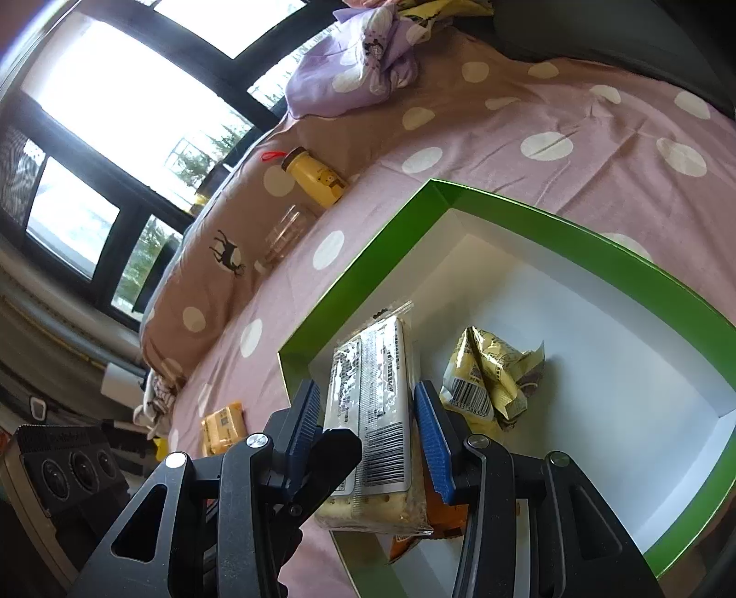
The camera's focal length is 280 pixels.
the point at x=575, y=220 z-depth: 7.2 inches
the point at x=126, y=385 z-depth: 36.1 inches
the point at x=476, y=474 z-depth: 2.6 inches
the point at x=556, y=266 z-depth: 6.1 inches
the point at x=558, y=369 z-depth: 5.8 inches
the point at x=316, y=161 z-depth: 19.2 inches
